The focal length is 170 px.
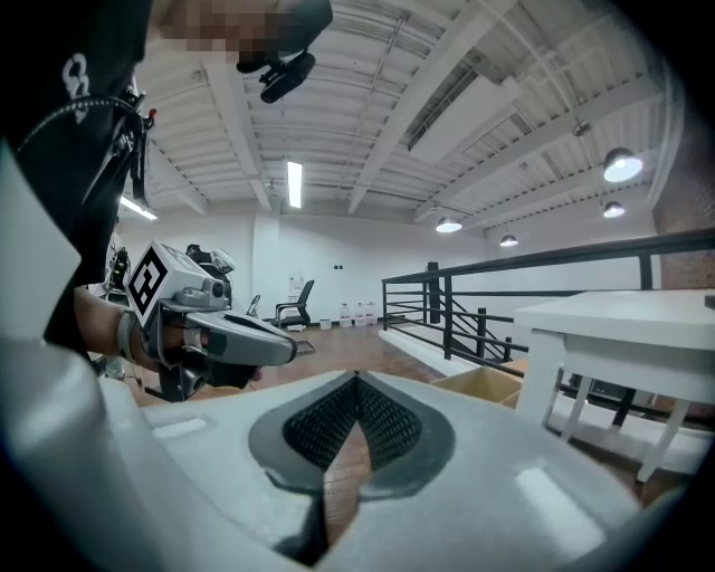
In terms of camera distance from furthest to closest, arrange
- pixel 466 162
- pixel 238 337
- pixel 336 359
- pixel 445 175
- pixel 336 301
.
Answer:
pixel 336 301
pixel 445 175
pixel 466 162
pixel 336 359
pixel 238 337

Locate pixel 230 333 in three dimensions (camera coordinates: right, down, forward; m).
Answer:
(-0.108, 0.039, 0.117)

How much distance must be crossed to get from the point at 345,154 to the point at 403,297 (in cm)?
336.5

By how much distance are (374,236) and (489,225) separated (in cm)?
433.1

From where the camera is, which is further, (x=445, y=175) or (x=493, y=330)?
(x=493, y=330)

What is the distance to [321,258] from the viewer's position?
3842 mm

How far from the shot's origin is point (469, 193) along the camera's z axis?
335.8 centimetres

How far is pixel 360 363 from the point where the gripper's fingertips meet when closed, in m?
1.900

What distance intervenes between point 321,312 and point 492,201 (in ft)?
17.357

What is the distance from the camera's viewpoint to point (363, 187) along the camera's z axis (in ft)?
9.401

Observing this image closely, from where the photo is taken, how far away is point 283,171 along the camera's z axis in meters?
2.576

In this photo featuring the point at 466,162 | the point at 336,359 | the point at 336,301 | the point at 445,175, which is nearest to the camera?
the point at 336,359

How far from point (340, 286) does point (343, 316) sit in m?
0.715

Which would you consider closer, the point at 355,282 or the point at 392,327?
the point at 392,327

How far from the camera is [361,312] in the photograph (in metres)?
4.093

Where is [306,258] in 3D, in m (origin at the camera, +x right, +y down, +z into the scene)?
(-1.246, -0.638, 3.743)

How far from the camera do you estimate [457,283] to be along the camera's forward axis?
4.452 m

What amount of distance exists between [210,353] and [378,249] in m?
4.281

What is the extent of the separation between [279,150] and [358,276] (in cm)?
301.7

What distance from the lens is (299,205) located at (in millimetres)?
2821

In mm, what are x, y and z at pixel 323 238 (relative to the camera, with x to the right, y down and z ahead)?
(-885, -1130, 3845)

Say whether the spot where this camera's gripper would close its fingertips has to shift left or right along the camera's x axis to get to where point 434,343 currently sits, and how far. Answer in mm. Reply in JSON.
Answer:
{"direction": "right", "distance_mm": 831}

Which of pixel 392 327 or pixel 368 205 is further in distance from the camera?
pixel 368 205

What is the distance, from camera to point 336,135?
76.70 inches

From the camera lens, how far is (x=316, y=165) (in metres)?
2.569

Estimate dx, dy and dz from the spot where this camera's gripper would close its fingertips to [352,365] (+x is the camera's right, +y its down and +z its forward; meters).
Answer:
(-0.088, 0.830, 1.667)

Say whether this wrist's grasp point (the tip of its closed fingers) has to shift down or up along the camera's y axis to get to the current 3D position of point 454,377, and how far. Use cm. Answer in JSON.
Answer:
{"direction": "down", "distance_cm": 46.2}
